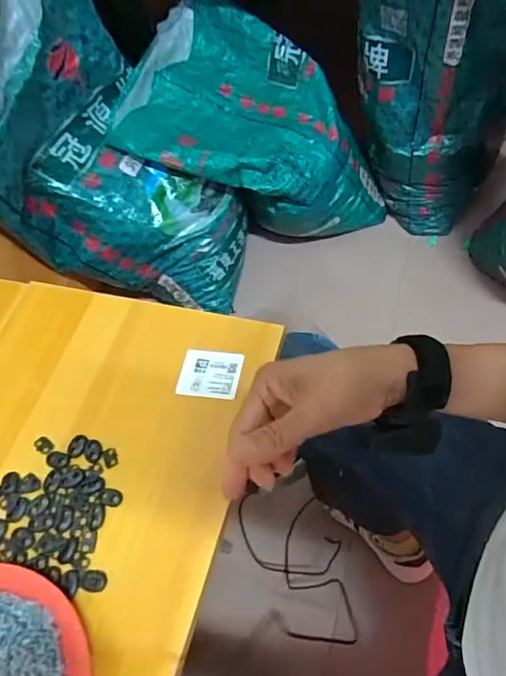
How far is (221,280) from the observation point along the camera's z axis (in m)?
1.079

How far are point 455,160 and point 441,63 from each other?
217mm

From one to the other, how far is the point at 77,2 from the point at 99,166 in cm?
26.3

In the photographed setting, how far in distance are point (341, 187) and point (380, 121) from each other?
15.3cm

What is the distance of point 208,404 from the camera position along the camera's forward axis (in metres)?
0.489

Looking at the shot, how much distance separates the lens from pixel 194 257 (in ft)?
3.443

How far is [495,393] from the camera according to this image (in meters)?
0.344

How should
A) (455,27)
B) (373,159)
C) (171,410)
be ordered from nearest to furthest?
(171,410) → (455,27) → (373,159)

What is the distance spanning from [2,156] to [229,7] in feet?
1.873

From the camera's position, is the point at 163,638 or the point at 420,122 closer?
the point at 163,638

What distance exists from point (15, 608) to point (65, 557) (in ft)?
0.153

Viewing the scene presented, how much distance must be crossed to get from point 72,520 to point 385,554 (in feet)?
1.663

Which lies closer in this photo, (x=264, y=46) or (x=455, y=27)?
(x=455, y=27)

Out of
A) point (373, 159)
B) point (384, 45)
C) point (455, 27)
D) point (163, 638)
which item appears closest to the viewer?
point (163, 638)

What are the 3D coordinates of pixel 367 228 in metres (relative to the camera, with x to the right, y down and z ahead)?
(0.283, -0.262, 1.167)

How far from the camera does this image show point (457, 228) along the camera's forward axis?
1.107 metres

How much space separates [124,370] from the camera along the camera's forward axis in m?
0.524

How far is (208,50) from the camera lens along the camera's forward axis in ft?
3.615

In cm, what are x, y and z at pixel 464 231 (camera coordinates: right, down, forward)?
(50.3, -25.0, 110.5)

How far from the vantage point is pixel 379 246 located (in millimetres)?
1145

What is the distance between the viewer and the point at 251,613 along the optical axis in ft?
2.661

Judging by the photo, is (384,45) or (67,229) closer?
(384,45)

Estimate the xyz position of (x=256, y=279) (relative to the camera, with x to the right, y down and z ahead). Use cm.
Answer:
(1.9, -12.9, 111.4)
